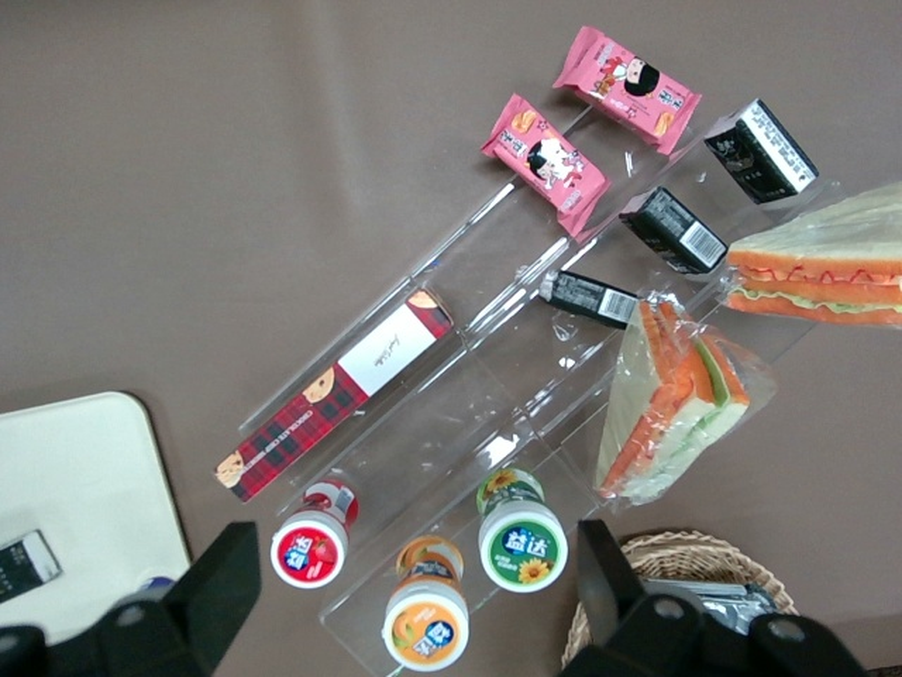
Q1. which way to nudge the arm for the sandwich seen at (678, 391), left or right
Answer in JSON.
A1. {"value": "right"}

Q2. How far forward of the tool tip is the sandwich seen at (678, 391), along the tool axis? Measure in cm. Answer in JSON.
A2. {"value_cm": 16.0}

